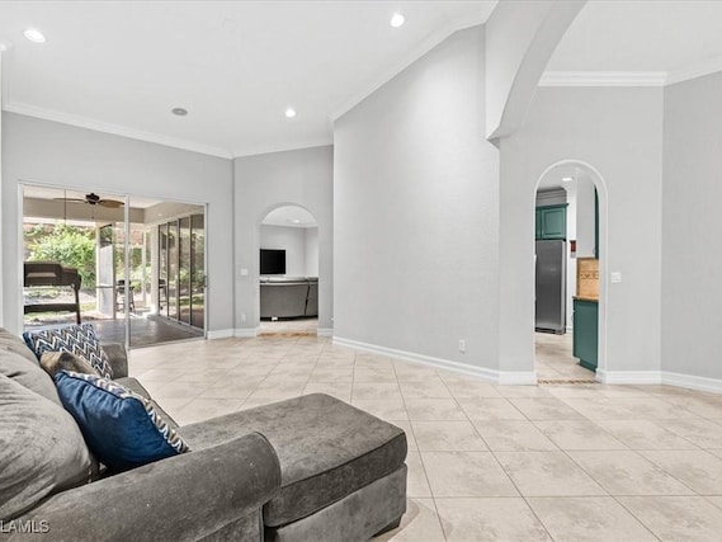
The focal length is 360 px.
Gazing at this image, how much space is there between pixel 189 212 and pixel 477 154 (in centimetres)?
498

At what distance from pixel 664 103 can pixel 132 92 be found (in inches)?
240

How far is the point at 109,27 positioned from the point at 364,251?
3511 millimetres

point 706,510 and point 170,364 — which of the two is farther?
point 170,364

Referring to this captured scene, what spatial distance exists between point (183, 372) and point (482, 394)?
3.31 meters

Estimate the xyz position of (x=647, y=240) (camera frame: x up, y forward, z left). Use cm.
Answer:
(32, 369, -298)

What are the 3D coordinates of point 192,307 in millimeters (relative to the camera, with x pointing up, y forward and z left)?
(-663, 6543, 3026)

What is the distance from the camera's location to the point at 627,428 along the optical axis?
265cm

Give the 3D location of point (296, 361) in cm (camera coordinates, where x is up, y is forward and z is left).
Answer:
(-117, 469, 83)

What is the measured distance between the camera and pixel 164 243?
6.54 m

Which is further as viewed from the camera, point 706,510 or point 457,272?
point 457,272

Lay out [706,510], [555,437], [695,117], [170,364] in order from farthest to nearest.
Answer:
[170,364] → [695,117] → [555,437] → [706,510]

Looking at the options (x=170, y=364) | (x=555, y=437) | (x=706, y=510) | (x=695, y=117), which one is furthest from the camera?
(x=170, y=364)

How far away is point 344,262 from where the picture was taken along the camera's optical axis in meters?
5.33

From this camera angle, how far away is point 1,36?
3446 mm

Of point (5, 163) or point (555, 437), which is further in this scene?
point (5, 163)

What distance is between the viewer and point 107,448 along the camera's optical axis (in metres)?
1.12

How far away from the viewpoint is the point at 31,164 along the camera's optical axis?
188 inches

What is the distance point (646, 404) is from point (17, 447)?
4111mm

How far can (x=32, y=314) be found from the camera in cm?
487

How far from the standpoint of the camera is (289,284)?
8198 millimetres

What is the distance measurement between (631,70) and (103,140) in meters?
6.74

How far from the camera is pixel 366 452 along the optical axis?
150 centimetres
